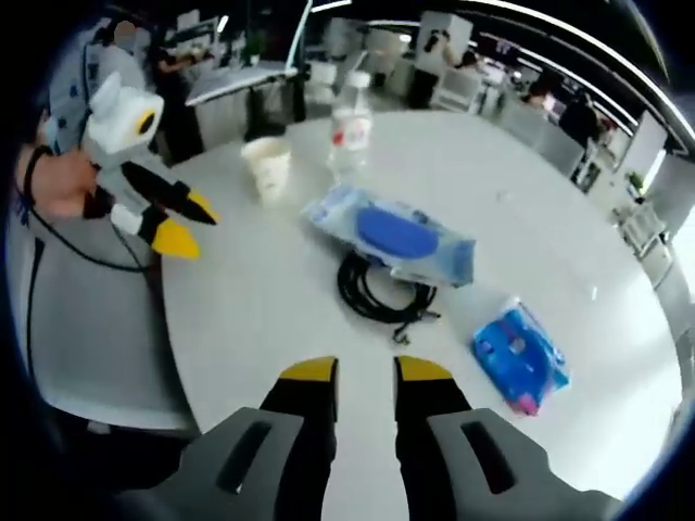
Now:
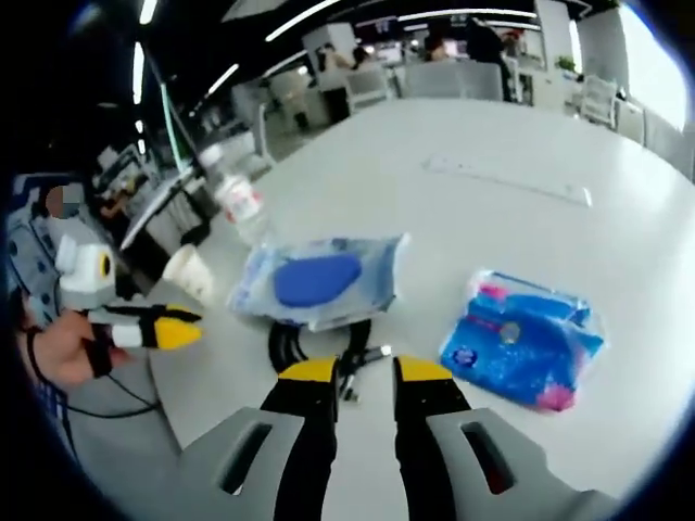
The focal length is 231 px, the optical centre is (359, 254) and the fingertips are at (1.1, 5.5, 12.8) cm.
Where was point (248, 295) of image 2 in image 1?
[326, 215]
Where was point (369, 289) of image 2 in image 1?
[446, 266]
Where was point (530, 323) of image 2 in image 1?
[532, 347]
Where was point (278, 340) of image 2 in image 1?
[347, 271]
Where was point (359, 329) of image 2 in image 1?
[427, 292]
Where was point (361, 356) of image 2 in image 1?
[422, 313]
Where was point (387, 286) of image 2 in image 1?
[465, 270]
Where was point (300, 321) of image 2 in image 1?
[385, 262]
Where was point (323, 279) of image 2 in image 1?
[405, 238]
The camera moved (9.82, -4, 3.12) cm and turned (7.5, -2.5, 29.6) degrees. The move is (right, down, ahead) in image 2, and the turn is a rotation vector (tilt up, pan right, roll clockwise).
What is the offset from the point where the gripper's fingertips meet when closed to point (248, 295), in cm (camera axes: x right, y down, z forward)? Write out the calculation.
In image 1: (326, 215)
Lens distortion: too large to triangulate
Estimated depth ≈ 26.5 cm
Right of the camera ≈ -14.1 cm
Down from the camera ≈ 5.3 cm
Offset = (right, down, depth) - fingertips = (-14.1, 5.3, 26.5) - (1.1, 5.5, 12.8) = (-15.2, -0.2, 13.7) cm
Would closing now pinch that exact spot? no
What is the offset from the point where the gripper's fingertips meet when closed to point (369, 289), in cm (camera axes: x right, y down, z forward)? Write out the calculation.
In image 1: (446, 266)
Lens distortion: small
Corrected for the turn = (446, 266) rotated by (-7.5, 2.5, -29.6) degrees = (460, 247)
Disparity in x = 460 - 369 = 91 px
Pixels from centre = 460 - 359 = 101 px
Depth = (focal length * move right - pixels from centre * move ahead) / disparity = (231 * 9.82 - 101 * 3.12) / 91 = (2268.42 - 315.12) / 91 = 1953.3 / 91 = 21.5 cm
Right of the camera = (x - centre x) * depth / focal length = (369 - 359) * 21.5 / 231 = 0.9 cm
Down from the camera = (y - centre y) * depth / focal length = (289 - 254) * 21.5 / 231 = 3.3 cm
Offset = (right, down, depth) - fingertips = (0.9, 3.3, 21.5) - (1.1, 5.5, 12.8) = (-0.2, -2.2, 8.7) cm
Would closing now pinch that exact spot? no
